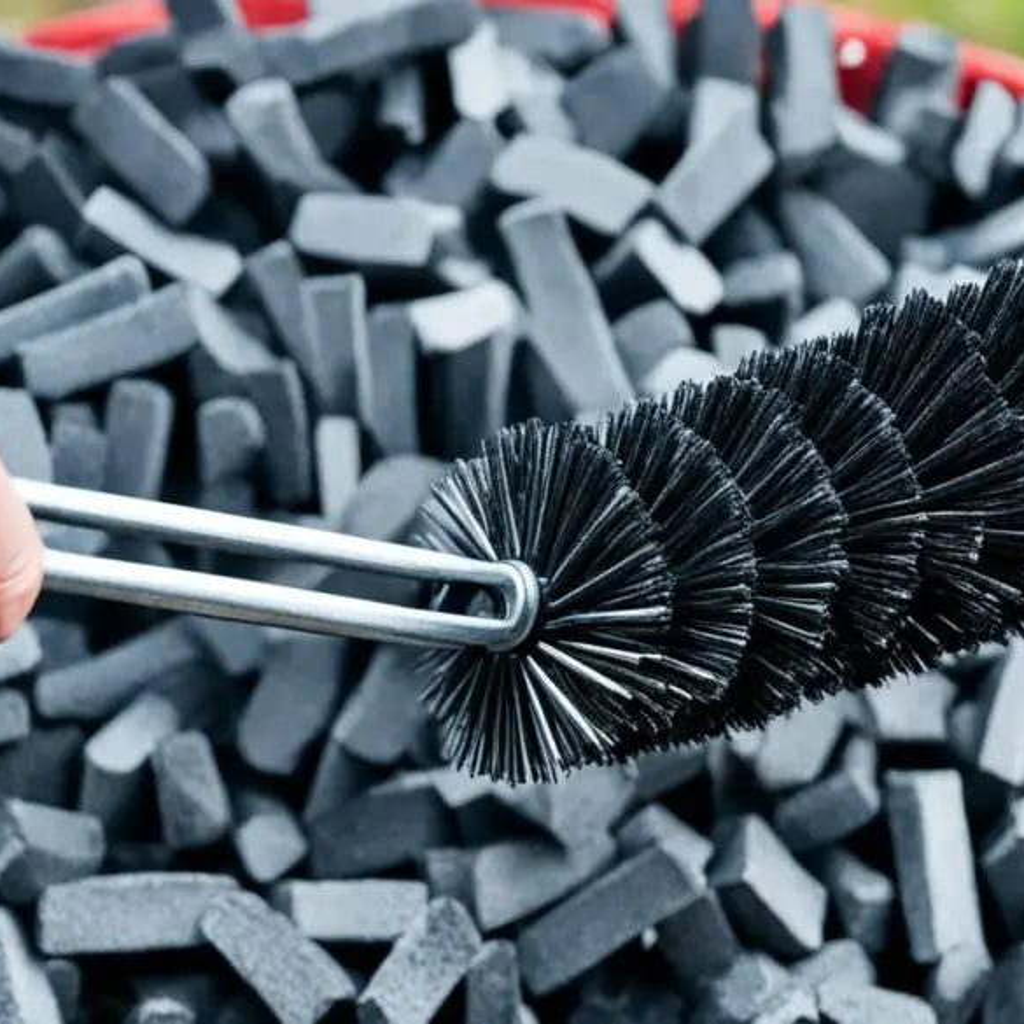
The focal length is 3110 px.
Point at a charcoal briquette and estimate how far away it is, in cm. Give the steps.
Position in the image: (933, 863)
Opposite edges: (921, 772), (946, 949)
Size in the image = √((946 - 921)² + (949 - 772)²) = 179 px
Real size ≈ 4.8 cm
Depth = focal length · real size / size in the image = 3110 · 4.8 / 179 = 83.4 cm
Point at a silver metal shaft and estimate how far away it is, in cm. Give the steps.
Position in the image: (279, 596)
Opposite edges: (21, 496), (538, 613)
Size in the image = √((538 - 21)² + (613 - 496)²) = 530 px
Real size ≈ 12.2 cm
Depth = focal length · real size / size in the image = 3110 · 12.2 / 530 = 71.6 cm
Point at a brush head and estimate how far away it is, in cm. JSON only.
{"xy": [813, 522], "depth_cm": 75.0}
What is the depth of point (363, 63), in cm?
93.1
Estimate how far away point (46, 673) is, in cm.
84.4
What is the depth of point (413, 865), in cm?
84.4
